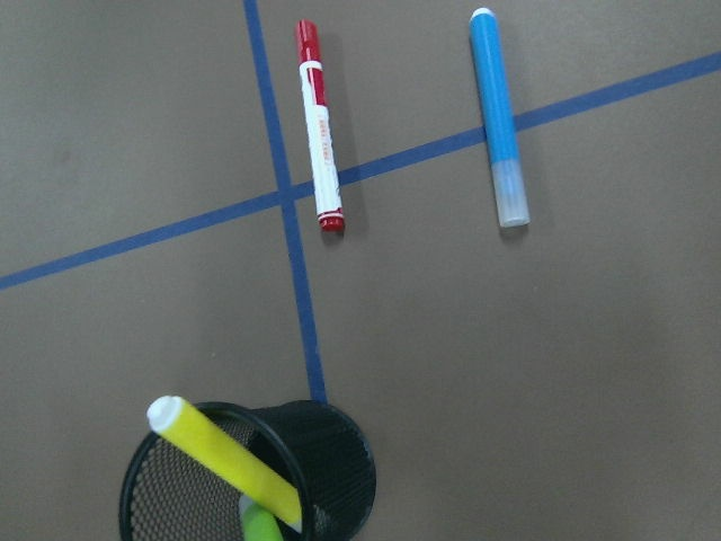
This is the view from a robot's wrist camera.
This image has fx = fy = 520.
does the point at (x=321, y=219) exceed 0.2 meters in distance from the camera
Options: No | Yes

Yes

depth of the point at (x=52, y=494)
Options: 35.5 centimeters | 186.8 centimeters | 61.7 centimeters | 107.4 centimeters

35.5 centimeters

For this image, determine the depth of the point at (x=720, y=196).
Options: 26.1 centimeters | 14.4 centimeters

26.1 centimeters

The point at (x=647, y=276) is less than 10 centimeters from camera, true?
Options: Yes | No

No

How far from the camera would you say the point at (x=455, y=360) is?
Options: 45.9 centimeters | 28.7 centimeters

28.7 centimeters

